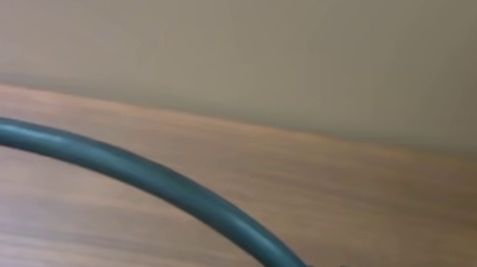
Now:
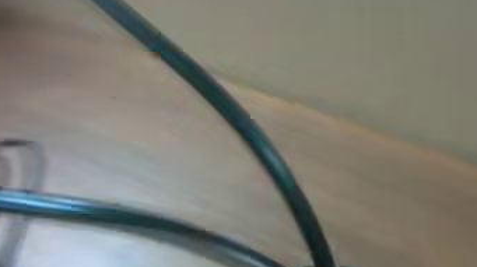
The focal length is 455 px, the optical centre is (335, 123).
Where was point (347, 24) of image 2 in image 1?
out of view
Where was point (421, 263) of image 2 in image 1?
hidden
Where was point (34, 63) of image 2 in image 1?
out of view
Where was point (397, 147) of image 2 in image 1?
[197, 119]
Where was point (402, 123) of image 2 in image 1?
[197, 95]
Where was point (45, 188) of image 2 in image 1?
out of view
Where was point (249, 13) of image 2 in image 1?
out of view
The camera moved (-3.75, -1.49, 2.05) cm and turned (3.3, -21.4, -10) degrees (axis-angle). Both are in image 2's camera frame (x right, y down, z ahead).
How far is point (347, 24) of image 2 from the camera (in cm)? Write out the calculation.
Match in image 1: out of view, so can't triangulate
Depth ≈ 60.2 cm
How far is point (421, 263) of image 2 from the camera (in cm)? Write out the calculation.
Match in image 1: hidden, so can't triangulate
Depth ≈ 49.7 cm
